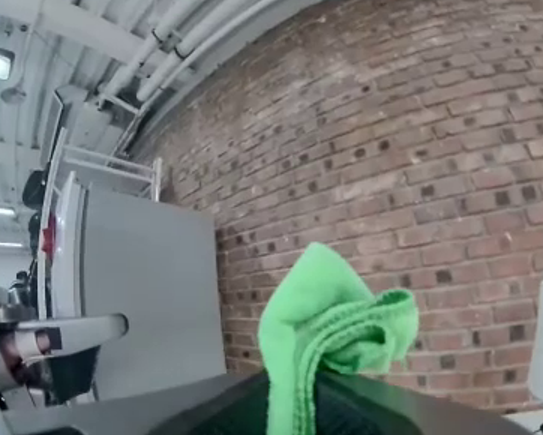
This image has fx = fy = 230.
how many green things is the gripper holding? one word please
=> one
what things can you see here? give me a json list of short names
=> ["green cloth", "brick wall", "ceiling pipes", "big grey box-shaped unit", "white rack", "ceiling lights"]
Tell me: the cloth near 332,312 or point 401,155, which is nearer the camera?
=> cloth near 332,312
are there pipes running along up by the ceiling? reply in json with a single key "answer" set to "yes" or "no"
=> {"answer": "yes"}
